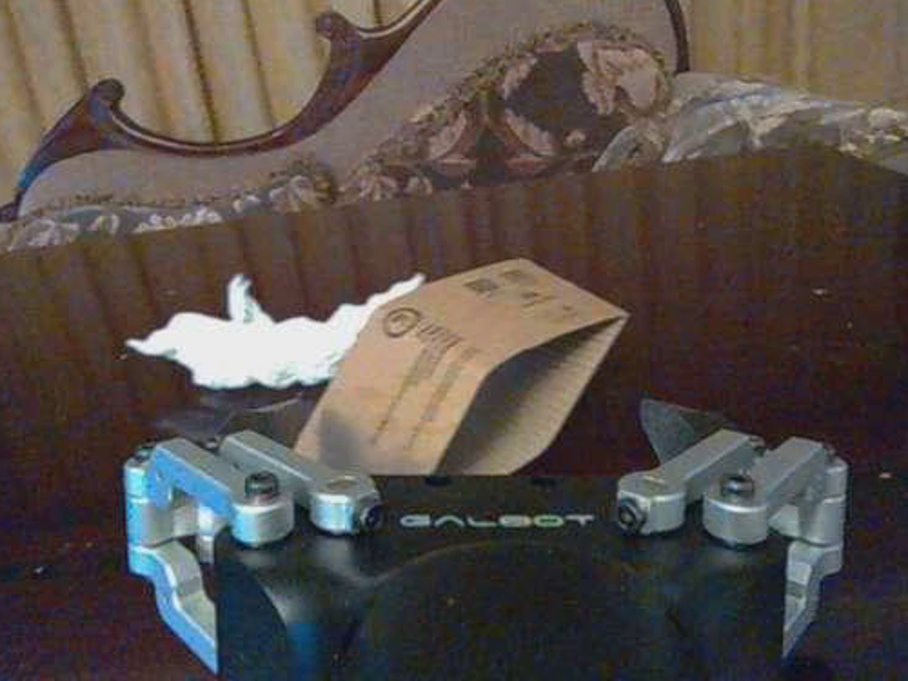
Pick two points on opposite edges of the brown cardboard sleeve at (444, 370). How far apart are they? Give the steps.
Physical span: about 7.0 cm
Edge pixels: (368, 323), (552, 439)
Span in the image = sqrt((552 - 368)^2 + (439 - 323)^2) = 218 px
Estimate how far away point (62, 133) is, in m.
1.698
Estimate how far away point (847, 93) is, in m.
2.194
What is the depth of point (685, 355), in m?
0.285
